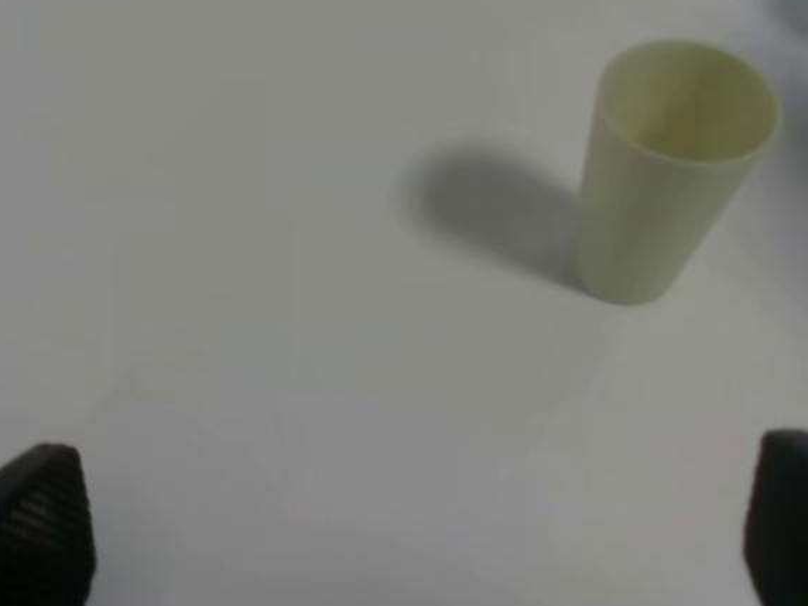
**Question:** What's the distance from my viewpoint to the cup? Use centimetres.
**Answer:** Roughly 30.0 centimeters.

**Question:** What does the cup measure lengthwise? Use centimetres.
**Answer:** About 10.8 centimeters.

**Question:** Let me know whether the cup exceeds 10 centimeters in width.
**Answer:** No.

